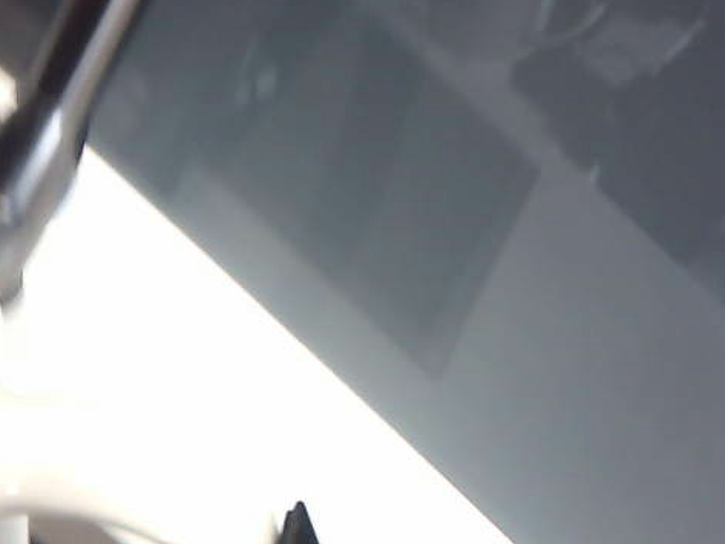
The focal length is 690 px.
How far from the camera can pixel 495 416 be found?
36.0 centimetres

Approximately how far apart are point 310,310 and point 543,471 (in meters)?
0.146

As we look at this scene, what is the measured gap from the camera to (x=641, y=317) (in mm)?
303

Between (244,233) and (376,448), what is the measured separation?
135 mm

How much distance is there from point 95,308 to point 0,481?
0.326 meters

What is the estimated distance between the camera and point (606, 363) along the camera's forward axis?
32.2cm

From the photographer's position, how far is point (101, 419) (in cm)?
7.8

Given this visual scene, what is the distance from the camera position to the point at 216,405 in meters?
0.394

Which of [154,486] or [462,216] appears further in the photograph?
[462,216]

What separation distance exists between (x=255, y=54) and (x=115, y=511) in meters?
0.258

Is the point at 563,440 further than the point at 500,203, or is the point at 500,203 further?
the point at 563,440

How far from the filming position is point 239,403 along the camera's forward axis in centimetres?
39.5

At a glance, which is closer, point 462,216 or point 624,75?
point 624,75

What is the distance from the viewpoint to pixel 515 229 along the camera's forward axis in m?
0.302

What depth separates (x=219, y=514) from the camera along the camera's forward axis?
0.257 ft

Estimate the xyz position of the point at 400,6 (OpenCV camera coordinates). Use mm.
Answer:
(15, -102, 269)

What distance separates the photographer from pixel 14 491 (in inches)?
2.84

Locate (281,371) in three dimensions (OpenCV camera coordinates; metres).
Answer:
(-0.043, 0.053, 0.370)

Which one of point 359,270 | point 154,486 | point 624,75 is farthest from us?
point 359,270

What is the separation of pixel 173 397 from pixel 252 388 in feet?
0.141

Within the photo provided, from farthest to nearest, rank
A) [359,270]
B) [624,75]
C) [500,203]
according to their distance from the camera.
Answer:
[359,270], [500,203], [624,75]

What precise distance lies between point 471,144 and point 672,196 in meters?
0.078

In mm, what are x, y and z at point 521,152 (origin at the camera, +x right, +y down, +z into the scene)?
(64, -48, 283)
